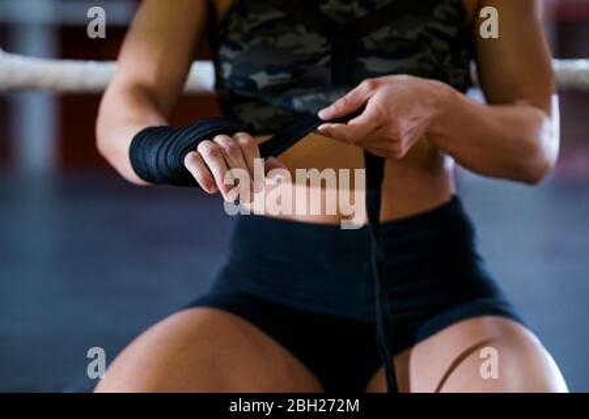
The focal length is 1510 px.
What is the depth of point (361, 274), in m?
1.790
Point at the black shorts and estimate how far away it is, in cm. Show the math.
Position in the image: (342, 288)
Edge pixels: (193, 304), (491, 280)
Span in the image = sqrt((491 - 193)^2 + (304 - 280)^2) = 299 px
Actual span: about 35.7 cm
Distance from the camera = focal length * actual span / span in the image = 1510 * 35.7 / 299 = 180.3 cm
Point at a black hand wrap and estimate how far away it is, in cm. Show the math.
Position in the image: (179, 143)
Edge pixels: (130, 159), (363, 109)
Span in the image = sqrt((363 - 130)^2 + (159 - 109)^2) = 238 px
Actual span: about 25.0 cm
Distance from the camera = focal length * actual span / span in the image = 1510 * 25.0 / 238 = 158.6 cm
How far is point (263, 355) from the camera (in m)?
1.760
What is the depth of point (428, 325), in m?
1.783
